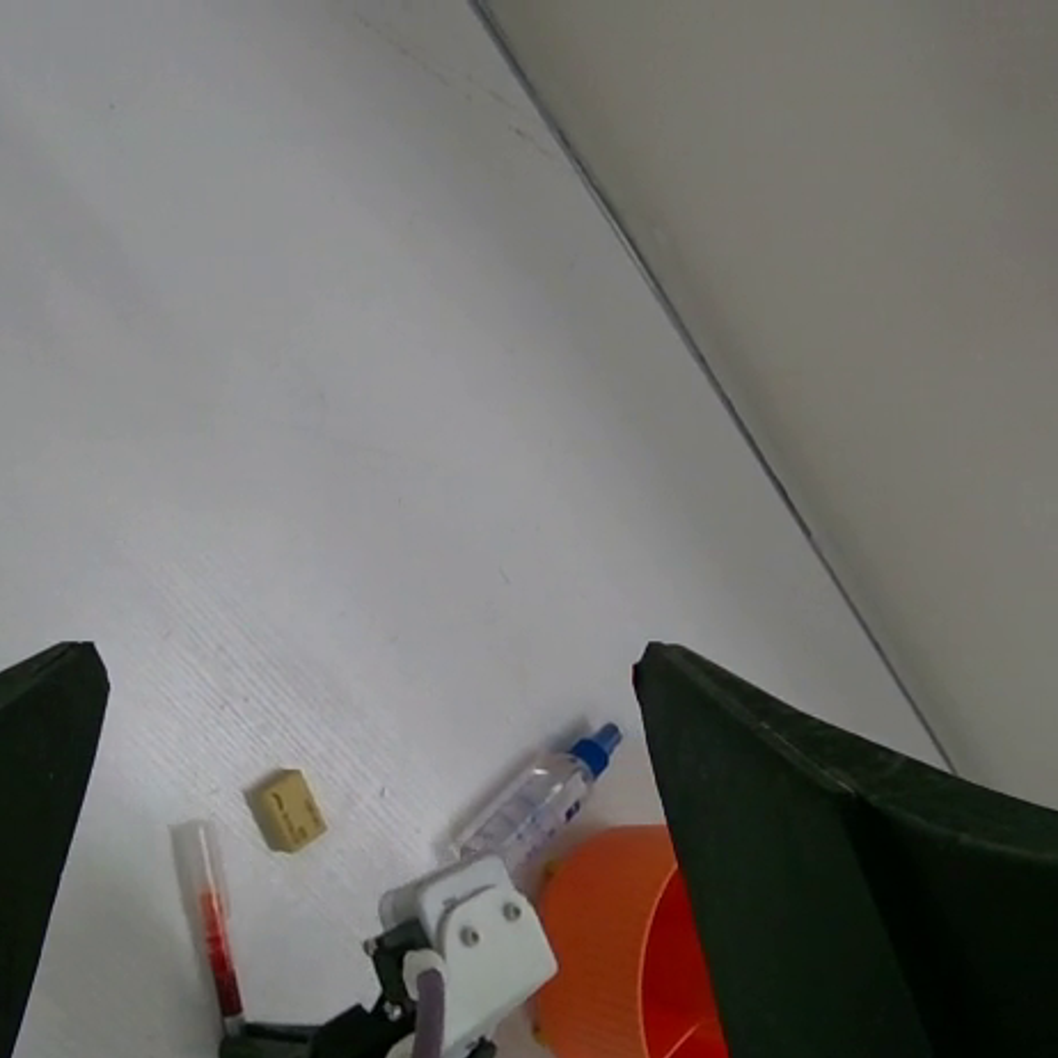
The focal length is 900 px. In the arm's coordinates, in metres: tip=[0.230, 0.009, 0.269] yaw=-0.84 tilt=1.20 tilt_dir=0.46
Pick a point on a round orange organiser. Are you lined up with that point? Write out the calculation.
Round orange organiser: at (624, 1013)
Where the gripper would land, going straight down: (21, 726)
Offset right in the image ~ 0.257 m
Offset up in the image ~ -0.128 m
Image right, in the arm's axes = (cos(yaw), sin(yaw)) = (cos(-0.84), sin(-0.84)) = (0.667, -0.745)
Image up, in the arm's axes = (-sin(yaw), cos(yaw)) = (0.745, 0.667)
Move = offset right * image right + offset up * image up = 0.257 * (0.667, -0.745) + (-0.128) * (0.745, 0.667) = (0.076, -0.277) m
Target = tip + move = (0.230, 0.009) + (0.076, -0.277) = (0.306, -0.268) m
Distance to move = sqrt(0.076**2 + (-0.277)**2) = 0.287 m
Lined up (within 0.02 m)? 0.287 >= 0.02, so no
